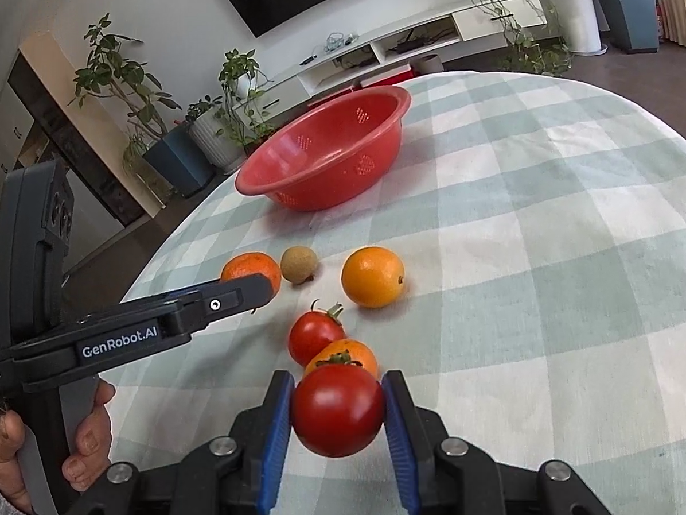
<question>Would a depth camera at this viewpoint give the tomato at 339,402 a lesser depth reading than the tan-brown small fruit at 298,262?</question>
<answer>Yes</answer>
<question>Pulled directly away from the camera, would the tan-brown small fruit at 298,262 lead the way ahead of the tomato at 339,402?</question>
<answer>Yes</answer>
